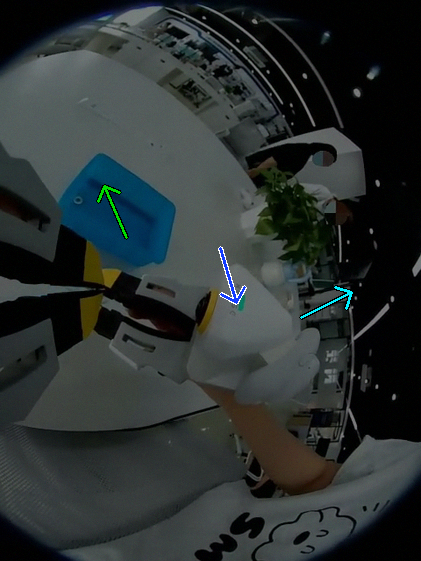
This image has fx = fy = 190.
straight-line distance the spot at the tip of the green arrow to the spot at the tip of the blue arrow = 286 mm
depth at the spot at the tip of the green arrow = 248 mm
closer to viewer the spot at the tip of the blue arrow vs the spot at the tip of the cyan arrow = the spot at the tip of the blue arrow
